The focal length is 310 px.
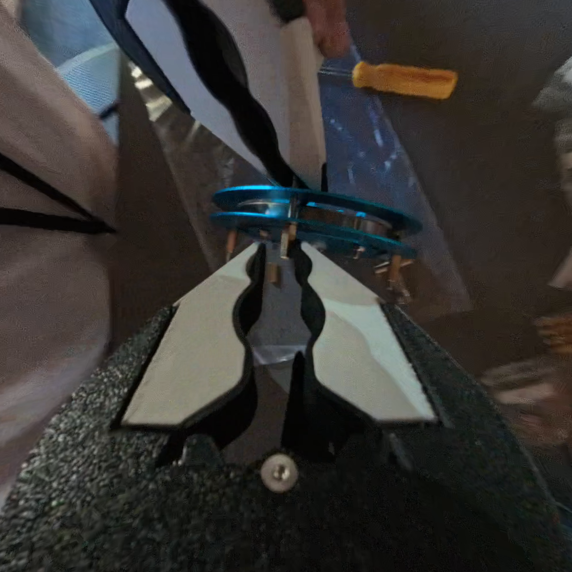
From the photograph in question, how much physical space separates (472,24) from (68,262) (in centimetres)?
35.0

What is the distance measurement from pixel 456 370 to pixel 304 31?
11.2cm

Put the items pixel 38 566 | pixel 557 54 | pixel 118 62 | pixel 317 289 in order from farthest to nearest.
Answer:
pixel 118 62 → pixel 557 54 → pixel 317 289 → pixel 38 566

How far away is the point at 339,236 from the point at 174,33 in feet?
0.33

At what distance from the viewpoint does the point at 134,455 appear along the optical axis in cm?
5.8

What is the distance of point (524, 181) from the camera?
0.21 metres

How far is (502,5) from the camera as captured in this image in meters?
0.21

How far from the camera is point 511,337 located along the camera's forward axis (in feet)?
0.72

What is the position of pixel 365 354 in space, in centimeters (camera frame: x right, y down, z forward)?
(2.0, 1.7, 7.9)

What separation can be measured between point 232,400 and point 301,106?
0.334 feet

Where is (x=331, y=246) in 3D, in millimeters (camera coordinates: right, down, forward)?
(25, -22, 168)

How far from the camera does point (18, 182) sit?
216 millimetres

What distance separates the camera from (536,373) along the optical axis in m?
0.21

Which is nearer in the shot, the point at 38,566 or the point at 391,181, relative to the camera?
the point at 38,566

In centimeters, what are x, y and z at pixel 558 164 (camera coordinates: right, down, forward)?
(18.3, -8.2, 20.7)

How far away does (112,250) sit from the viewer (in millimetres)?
286

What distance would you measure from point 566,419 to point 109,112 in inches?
22.61

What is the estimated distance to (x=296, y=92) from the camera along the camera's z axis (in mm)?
107

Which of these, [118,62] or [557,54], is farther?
[118,62]

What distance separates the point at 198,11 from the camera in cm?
11.3

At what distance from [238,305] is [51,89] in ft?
0.96

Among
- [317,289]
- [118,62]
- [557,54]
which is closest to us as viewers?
[317,289]
